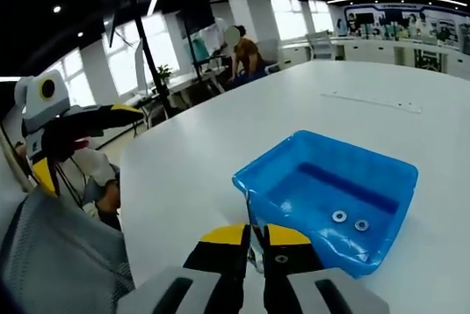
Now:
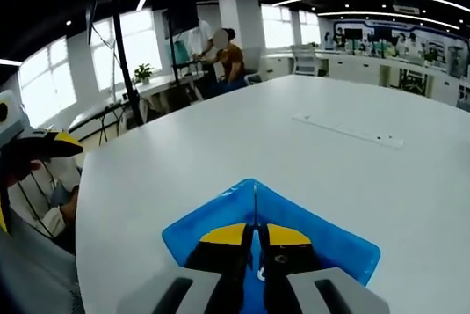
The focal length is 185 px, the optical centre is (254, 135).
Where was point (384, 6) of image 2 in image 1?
out of view
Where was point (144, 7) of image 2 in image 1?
[154, 12]
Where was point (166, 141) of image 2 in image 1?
[205, 123]
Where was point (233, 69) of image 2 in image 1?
[251, 62]
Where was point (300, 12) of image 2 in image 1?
[310, 2]
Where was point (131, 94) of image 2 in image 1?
[160, 89]
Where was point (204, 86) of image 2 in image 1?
[225, 80]
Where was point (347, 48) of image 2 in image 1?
[361, 33]
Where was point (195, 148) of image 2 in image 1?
[235, 125]
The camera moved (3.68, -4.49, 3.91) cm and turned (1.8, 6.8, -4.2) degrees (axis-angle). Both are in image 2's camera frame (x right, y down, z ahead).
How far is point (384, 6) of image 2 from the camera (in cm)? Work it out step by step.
Same point in image 1: out of view, so can't triangulate
Depth by eye: about 343.9 cm
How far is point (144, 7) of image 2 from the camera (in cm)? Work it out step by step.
Same point in image 1: (154, 12)
Lens distortion: too large to triangulate
Depth by eye: about 294.0 cm
